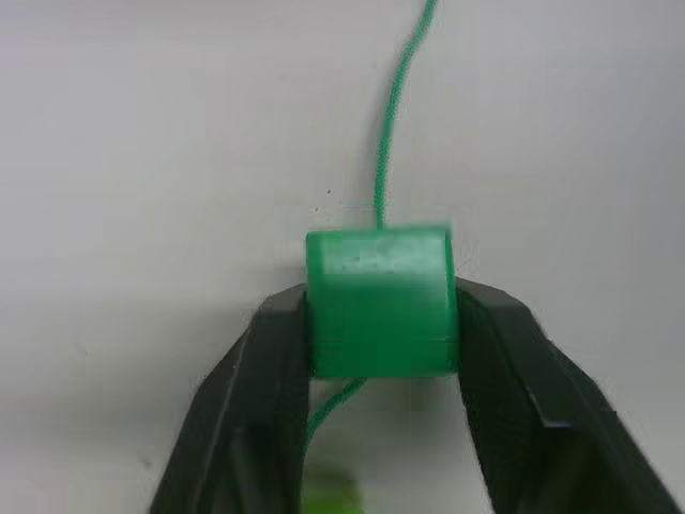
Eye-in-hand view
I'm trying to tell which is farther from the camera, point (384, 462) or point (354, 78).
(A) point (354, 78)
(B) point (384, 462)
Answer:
(A) point (354, 78)
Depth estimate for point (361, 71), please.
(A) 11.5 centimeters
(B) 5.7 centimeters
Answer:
(A) 11.5 centimeters
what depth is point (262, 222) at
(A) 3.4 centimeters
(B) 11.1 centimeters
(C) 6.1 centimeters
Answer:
(B) 11.1 centimeters
